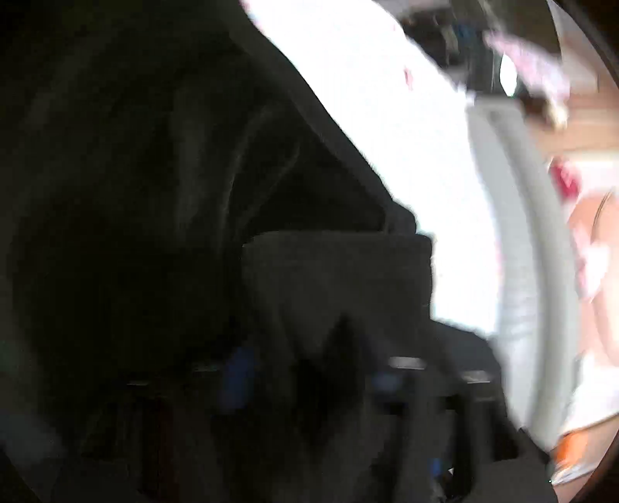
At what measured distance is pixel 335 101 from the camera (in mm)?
296

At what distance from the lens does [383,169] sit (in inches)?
14.36

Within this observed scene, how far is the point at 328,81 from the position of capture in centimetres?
29.1

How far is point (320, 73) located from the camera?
280 millimetres

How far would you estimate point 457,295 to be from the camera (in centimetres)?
48.0
